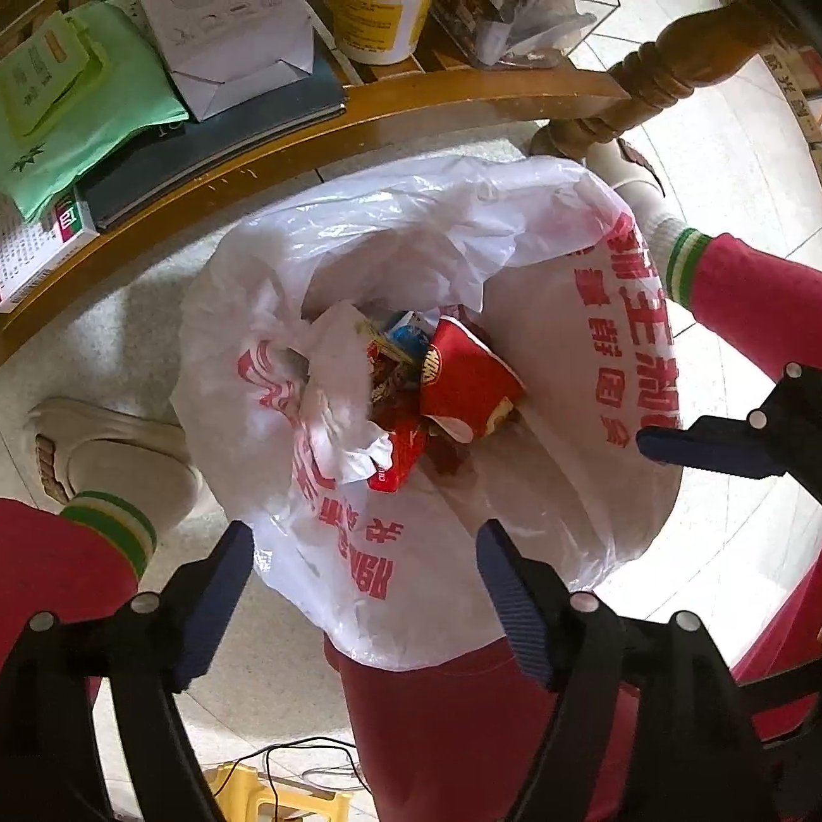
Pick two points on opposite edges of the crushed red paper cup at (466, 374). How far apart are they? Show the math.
Actual size: about 7.1 cm
Edges: (427, 417), (490, 349)
Size in the image = sqrt((490 - 427)^2 + (417 - 349)^2) = 93 px
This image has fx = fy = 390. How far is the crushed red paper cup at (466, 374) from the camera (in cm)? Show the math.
Distance = focal length * actual size / size in the image = 390 * 7.1 / 93 = 29.8 cm
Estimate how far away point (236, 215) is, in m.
0.32
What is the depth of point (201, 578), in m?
0.08
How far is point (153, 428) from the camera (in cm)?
34.1
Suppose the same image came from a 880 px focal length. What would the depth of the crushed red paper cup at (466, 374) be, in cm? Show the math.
Distance = focal length * actual size / size in the image = 880 * 7.1 / 93 = 67.2 cm
